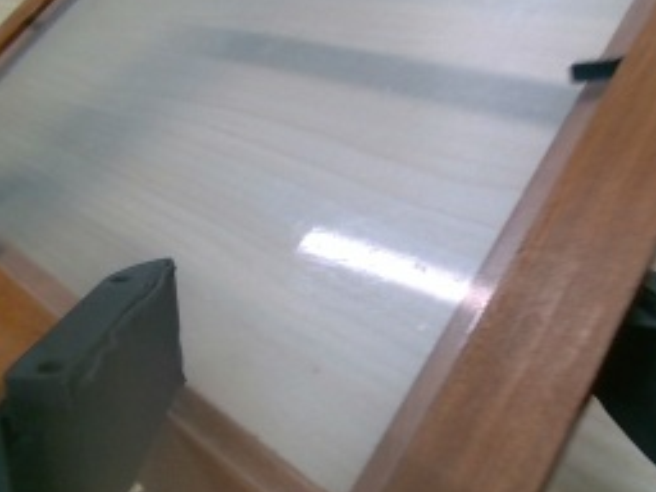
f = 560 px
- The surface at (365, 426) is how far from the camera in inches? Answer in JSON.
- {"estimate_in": 5.0}
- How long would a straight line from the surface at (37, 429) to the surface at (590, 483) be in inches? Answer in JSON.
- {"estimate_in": 4.3}
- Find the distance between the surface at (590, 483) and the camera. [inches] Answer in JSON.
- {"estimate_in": 4.7}
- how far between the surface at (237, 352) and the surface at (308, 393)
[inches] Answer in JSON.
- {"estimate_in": 1.1}
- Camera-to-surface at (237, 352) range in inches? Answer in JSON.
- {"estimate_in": 6.5}
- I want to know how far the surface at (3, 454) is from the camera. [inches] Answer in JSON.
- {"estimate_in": 2.3}
